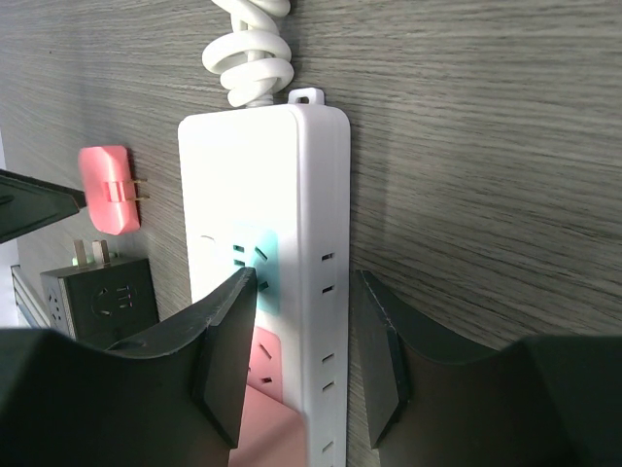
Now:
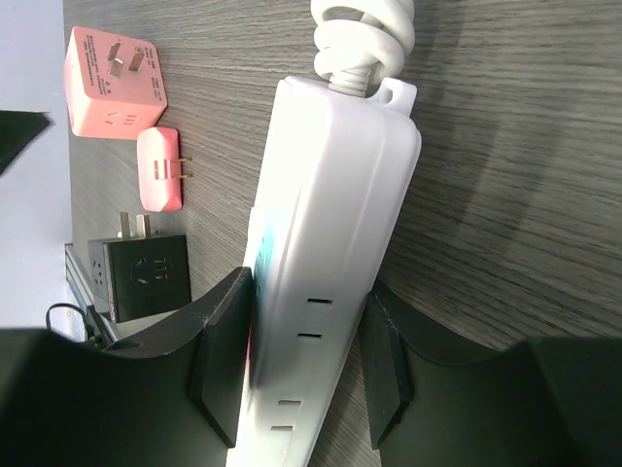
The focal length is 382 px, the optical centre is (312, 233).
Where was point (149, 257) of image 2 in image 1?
[110, 286]
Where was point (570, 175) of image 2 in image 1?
[536, 208]
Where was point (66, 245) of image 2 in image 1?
[12, 267]
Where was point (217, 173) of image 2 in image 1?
[177, 196]
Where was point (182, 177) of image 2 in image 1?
[138, 199]
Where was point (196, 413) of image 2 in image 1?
on the gripper
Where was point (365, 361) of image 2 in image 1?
on the gripper
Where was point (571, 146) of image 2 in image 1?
[537, 180]
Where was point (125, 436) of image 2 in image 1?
on the gripper
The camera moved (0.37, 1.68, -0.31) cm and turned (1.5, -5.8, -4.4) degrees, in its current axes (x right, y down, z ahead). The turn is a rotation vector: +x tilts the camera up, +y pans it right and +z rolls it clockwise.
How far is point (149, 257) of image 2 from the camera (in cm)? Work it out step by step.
Same point in image 1: (110, 286)
Lens distortion: small
Corrected for the turn = (110, 286) rotated by (-1.5, 5.8, 4.4) degrees = (153, 280)
Parallax in y = 280 - 257 = 23 px
Pixels from centre = 280 - 233 = 47 px
Depth = (focal length · move down - pixels from centre · move ahead) / parallax = (382 · 1.68 - 47 · (-0.31)) / 23 = (641.76 - (-14.57)) / 23 = 656.33 / 23 = 28.5 cm
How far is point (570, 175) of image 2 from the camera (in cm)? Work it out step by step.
Same point in image 1: (536, 208)
Lens distortion: small
Corrected for the turn = (536, 208) rotated by (-1.5, 5.8, 4.4) degrees = (592, 237)
Parallax in y = 237 - 175 = 62 px
Pixels from centre = 237 - 233 = 4 px
Depth = (focal length · move down - pixels from centre · move ahead) / parallax = (382 · 1.68 - 4 · (-0.31)) / 62 = (641.76 - (-1.24)) / 62 = 643 / 62 = 10.4 cm
